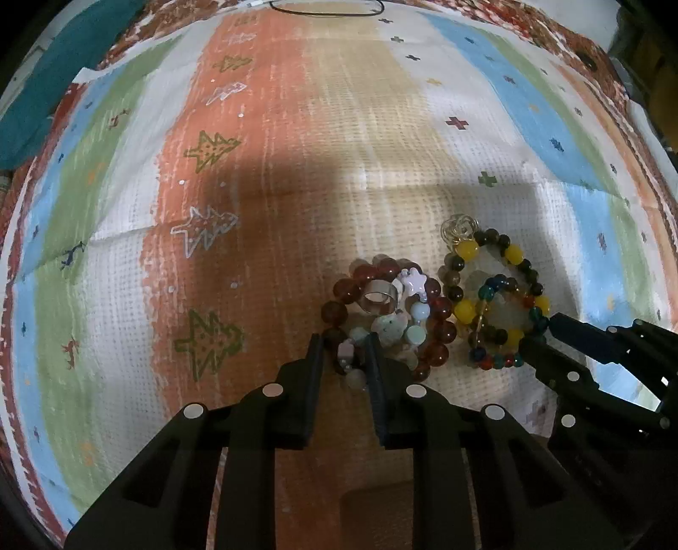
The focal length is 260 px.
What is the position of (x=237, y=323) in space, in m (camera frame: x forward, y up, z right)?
(0.124, -0.023, -0.054)

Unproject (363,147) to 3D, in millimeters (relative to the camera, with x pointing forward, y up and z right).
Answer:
(157, 87, 13)

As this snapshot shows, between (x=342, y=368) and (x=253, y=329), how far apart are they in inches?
1.90

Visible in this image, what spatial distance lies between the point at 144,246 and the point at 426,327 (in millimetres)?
176

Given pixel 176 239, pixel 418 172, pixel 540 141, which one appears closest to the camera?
pixel 176 239

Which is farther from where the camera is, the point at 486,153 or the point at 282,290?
the point at 486,153

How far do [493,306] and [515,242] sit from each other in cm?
4.9

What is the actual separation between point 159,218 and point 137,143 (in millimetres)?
100

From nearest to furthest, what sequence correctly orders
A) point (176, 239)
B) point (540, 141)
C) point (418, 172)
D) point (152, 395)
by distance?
point (152, 395)
point (176, 239)
point (418, 172)
point (540, 141)

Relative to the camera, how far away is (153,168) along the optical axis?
0.14 m

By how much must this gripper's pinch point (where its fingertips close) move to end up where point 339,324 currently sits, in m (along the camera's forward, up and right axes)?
(-0.002, 0.012, -0.002)

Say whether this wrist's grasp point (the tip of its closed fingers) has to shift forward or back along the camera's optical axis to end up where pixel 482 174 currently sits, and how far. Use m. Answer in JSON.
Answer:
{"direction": "forward", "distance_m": 0.027}

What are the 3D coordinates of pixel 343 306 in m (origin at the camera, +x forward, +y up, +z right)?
(0.130, -0.014, 0.000)

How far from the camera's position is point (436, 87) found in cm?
18.1

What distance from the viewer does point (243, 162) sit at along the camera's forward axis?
0.486 ft

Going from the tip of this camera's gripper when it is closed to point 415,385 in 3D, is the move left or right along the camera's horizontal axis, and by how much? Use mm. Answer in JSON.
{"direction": "right", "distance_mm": 24}

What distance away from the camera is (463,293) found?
0.457ft

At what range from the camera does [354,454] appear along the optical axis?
0.11m

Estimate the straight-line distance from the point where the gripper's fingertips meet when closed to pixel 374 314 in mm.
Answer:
23

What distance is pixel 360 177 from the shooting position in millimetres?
151

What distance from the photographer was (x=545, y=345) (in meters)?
0.11

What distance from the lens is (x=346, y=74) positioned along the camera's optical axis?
178 mm

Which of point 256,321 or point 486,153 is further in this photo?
point 486,153

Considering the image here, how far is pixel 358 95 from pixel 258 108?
0.08 m

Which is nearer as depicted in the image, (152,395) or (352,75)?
(152,395)

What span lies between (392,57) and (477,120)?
113 mm

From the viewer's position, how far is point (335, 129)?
0.16 m
